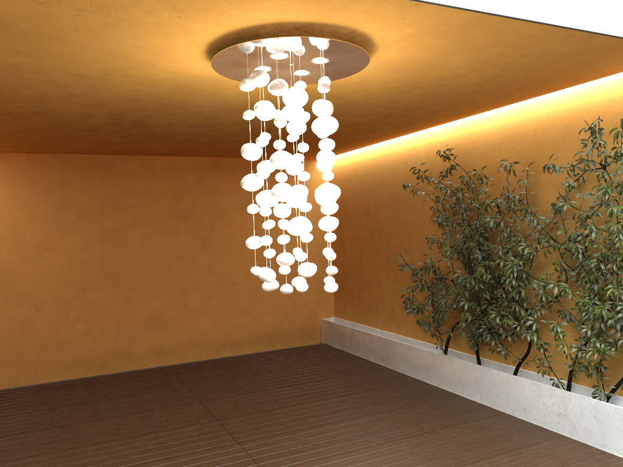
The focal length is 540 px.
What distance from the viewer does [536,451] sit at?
14.3 ft

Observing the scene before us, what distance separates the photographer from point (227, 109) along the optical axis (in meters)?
4.94

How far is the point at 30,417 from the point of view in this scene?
567 centimetres

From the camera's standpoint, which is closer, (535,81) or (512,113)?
(535,81)

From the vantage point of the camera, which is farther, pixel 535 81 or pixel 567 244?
pixel 567 244

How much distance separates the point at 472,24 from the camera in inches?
120

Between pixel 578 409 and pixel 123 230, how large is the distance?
5.88 metres

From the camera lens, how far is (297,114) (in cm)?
346

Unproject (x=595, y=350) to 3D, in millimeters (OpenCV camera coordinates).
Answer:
(2215, 912, 4201)

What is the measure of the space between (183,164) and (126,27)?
5.04 meters

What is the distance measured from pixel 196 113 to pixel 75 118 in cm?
114

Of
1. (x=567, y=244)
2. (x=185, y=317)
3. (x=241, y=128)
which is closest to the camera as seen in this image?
(x=567, y=244)

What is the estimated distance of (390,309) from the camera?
24.4 feet

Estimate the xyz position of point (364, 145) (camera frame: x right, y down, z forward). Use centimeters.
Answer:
(72, -122, 742)

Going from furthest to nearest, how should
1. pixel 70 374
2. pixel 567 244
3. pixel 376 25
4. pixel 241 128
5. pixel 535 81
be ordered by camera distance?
1. pixel 70 374
2. pixel 241 128
3. pixel 567 244
4. pixel 535 81
5. pixel 376 25

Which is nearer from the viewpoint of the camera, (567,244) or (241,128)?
(567,244)

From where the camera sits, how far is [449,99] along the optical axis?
488 centimetres

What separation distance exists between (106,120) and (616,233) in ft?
14.9

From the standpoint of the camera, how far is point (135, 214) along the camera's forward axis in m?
7.56

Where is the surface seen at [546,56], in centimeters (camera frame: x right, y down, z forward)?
(161, -122, 371)

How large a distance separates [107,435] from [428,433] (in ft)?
9.74

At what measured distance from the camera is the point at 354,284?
8.29m

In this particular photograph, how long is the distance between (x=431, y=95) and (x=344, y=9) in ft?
7.00
